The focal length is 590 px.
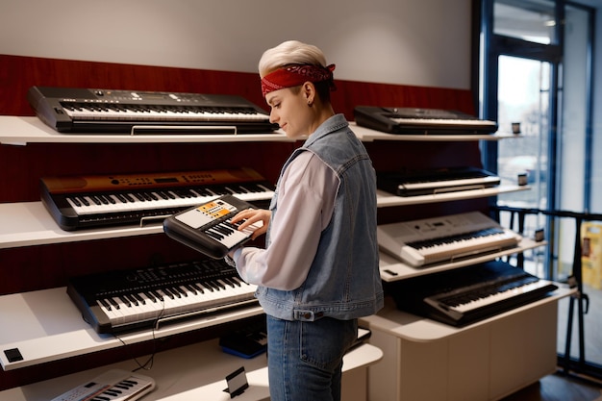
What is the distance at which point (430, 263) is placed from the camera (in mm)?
2932

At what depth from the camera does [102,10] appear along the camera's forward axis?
2.30m

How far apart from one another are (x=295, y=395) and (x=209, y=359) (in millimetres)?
908

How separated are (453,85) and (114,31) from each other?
232 centimetres

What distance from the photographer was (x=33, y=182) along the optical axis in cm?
216

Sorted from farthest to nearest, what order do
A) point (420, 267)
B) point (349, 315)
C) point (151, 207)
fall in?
point (420, 267)
point (151, 207)
point (349, 315)

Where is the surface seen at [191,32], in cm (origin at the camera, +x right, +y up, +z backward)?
(-47, 73, -254)

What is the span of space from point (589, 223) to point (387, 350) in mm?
1812

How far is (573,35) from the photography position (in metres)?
3.88

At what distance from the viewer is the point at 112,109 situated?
2.03 metres

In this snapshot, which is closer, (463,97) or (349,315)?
(349,315)

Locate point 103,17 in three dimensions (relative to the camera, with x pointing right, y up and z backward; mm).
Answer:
(-776, 717, -2301)

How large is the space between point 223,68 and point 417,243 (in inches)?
51.1

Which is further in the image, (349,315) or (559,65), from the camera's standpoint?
(559,65)

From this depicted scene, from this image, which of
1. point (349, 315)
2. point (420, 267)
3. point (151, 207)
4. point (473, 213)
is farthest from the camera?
point (473, 213)

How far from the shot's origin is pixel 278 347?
1592 mm

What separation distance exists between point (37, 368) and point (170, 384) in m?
0.50

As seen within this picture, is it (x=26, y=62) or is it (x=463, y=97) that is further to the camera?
(x=463, y=97)

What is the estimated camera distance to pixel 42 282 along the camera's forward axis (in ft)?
7.22

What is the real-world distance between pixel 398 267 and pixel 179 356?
1.11 m

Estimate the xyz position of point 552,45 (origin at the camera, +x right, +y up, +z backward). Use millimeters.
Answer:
(1703, 1049, -3971)

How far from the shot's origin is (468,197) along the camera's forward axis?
3135mm

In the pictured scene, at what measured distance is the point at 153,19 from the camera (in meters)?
2.43
